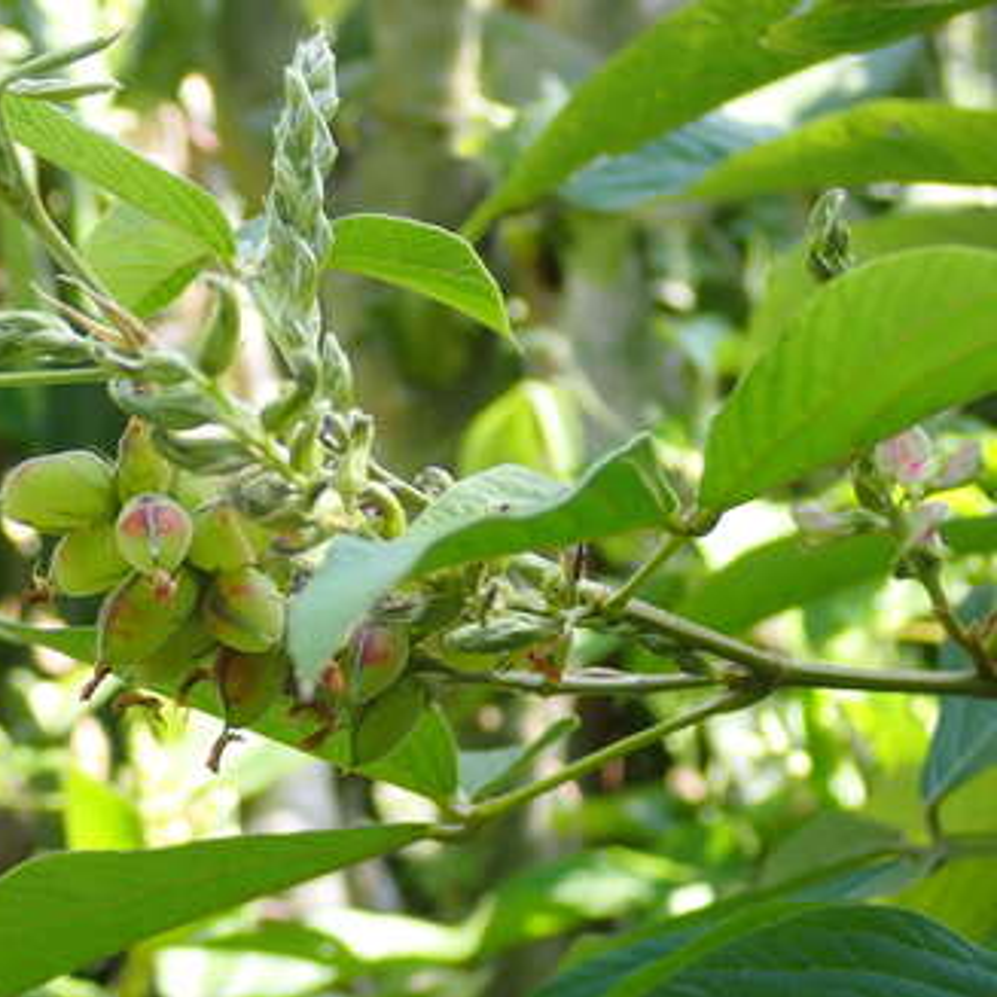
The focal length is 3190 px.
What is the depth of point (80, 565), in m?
0.33
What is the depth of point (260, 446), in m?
0.31
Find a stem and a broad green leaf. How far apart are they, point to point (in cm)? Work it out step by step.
Stem: pixel (608, 754), depth ≈ 36.0 cm
Broad green leaf: pixel (74, 925), depth ≈ 37.4 cm
Gap across the image ≈ 6.5 cm
Depth gap = 37.4 - 36.0 = 1.4 cm
Distance = √(gap across the image² + depth gap²) = √(6.5² + 1.4²) = 6.6 cm
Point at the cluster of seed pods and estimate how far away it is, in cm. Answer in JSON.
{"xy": [202, 593], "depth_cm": 32.8}
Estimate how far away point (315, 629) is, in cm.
26.9
